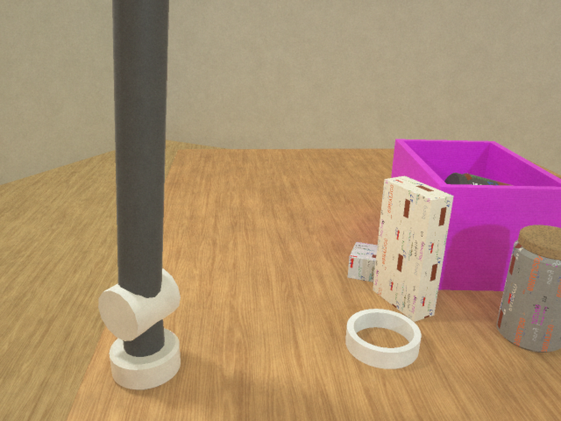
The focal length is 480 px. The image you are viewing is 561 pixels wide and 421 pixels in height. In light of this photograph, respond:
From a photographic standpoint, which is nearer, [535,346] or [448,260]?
[535,346]

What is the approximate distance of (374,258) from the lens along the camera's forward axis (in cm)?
76.1

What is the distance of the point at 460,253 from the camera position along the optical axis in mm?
728

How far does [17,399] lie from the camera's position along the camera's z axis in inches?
57.63

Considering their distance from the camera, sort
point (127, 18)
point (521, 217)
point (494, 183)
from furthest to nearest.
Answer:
point (494, 183), point (521, 217), point (127, 18)

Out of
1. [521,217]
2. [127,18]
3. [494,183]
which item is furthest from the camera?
[494,183]

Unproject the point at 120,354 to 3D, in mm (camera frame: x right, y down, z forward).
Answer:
(-180, 162, 538)

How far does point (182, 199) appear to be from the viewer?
1103 millimetres

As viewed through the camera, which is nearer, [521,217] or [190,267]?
[521,217]

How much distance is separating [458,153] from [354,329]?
1.650ft

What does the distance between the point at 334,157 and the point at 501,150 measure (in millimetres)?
622

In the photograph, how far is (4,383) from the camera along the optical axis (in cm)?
152.5

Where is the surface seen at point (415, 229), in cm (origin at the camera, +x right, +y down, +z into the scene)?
(18.0, 2.5, 63.6)

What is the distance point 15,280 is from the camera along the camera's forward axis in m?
2.122

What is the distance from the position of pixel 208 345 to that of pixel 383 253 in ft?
0.931

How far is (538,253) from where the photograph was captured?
22.49 inches

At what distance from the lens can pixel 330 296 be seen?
28.65 inches

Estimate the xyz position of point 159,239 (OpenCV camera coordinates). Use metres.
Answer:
(-0.125, 0.029, 0.492)

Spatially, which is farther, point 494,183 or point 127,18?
point 494,183

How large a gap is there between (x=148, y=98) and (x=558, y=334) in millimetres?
556

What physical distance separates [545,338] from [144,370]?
19.12 inches

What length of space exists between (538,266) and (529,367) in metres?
0.126

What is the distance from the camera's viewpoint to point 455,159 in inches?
38.16
